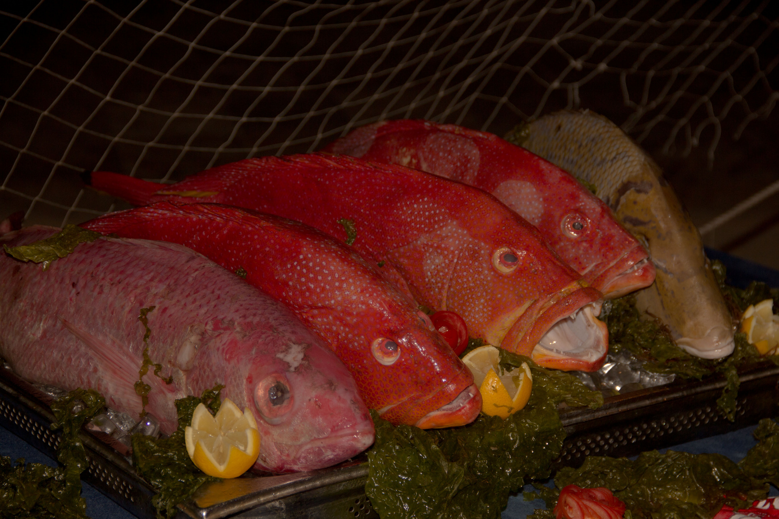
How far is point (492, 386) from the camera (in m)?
2.24
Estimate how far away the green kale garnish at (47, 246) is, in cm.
228.9
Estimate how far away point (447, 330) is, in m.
2.31
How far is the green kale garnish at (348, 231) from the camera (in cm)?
247.1
